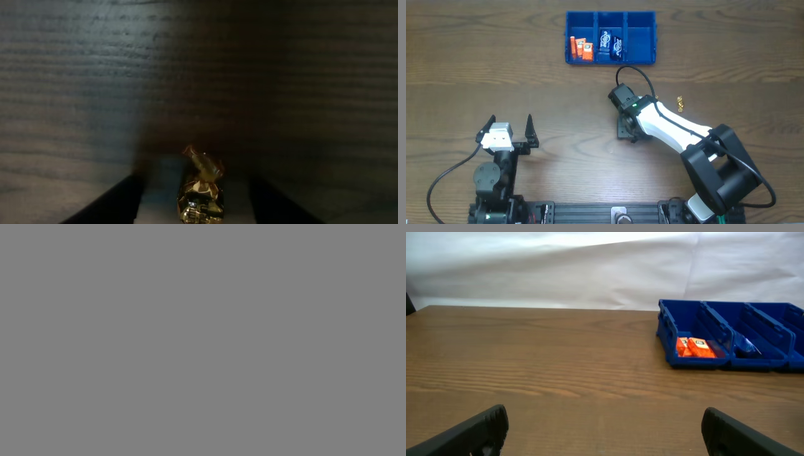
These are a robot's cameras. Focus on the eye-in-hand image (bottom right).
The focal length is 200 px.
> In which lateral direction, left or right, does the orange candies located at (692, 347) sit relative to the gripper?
Right for the orange candies located at (692, 347).
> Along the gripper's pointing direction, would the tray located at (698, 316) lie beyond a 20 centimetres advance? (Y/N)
Y.
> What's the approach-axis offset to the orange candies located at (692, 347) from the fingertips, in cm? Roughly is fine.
28 centimetres forward.
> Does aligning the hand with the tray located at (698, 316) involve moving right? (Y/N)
Y.
